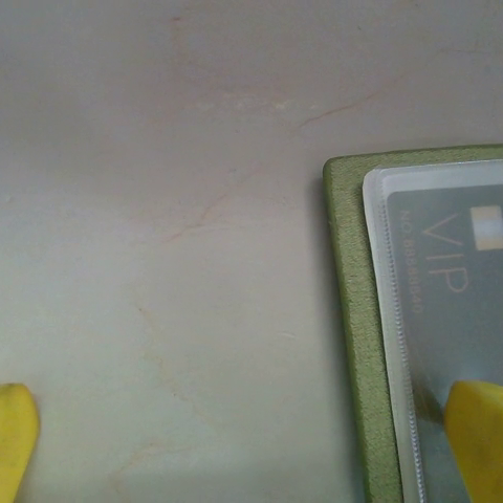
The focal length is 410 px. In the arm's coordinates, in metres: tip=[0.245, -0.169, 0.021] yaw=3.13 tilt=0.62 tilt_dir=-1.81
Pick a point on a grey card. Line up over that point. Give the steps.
Grey card: at (481, 271)
Spot straight below the gripper: (233, 397)
Offset right in the picture ≈ 0.062 m
Offset up in the picture ≈ 0.031 m
Picture right, in the arm's axes = (cos(yaw), sin(yaw)) = (cos(3.13), sin(3.13)) = (-1.000, 0.012)
Picture up, in the arm's axes = (-sin(yaw), cos(yaw)) = (-0.012, -1.000)
Move = offset right × picture right + offset up × picture up = 0.062 × (-1.000, 0.012) + 0.031 × (-0.012, -1.000) = (-0.062, -0.030) m
Target = tip + move = (0.245, -0.169) + (-0.062, -0.030) = (0.183, -0.199) m
Distance to move = √((-0.062)² + (-0.030)²) = 0.069 m
Lined up already (within 0.02 m)? 0.069 ≥ 0.02, so no
